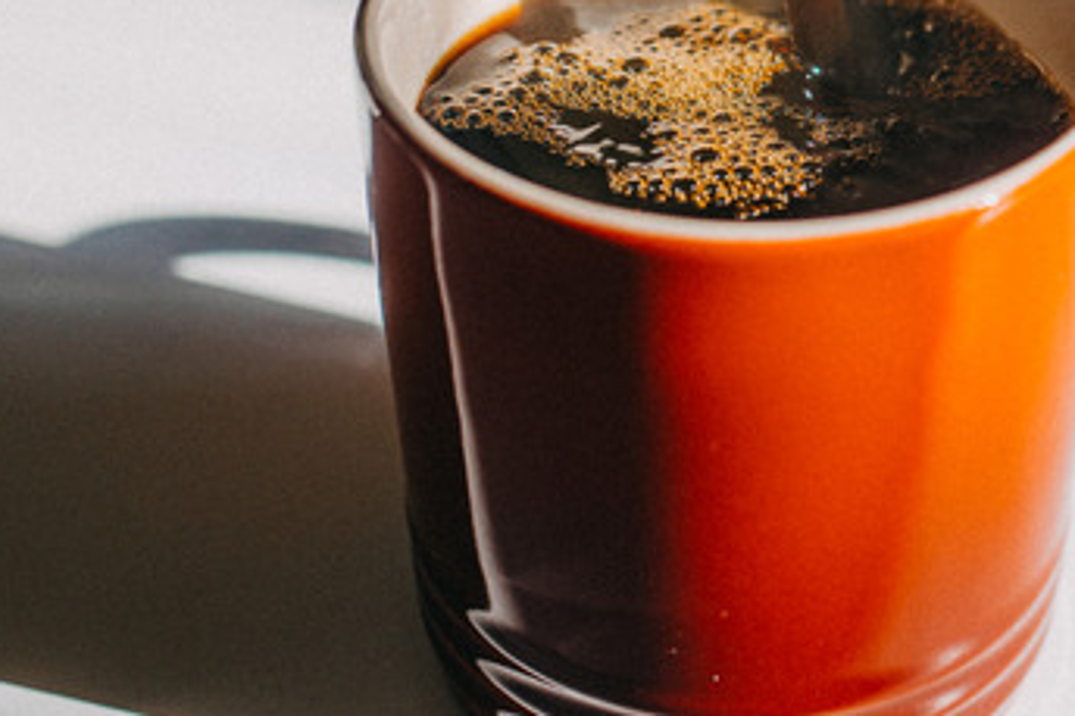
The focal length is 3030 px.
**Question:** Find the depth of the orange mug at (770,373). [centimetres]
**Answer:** Somewhere near 31.1 centimetres.

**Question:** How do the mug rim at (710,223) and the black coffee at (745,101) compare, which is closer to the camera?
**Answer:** It's the mug rim.

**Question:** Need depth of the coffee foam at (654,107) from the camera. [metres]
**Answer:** Maybe 0.362 metres.

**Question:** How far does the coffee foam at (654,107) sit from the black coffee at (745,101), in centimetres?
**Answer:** Approximately 1.1 centimetres.

